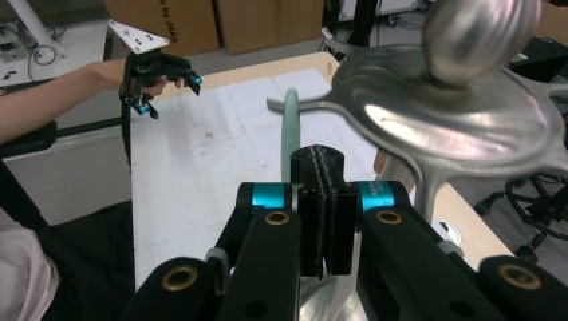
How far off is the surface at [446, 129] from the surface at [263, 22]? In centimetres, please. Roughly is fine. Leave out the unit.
212
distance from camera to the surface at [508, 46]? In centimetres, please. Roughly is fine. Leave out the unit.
9
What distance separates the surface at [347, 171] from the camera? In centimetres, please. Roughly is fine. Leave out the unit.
58
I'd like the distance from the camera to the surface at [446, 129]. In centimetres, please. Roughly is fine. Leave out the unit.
10
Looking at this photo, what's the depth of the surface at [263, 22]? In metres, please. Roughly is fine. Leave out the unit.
1.99
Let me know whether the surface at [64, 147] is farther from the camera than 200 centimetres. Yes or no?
no
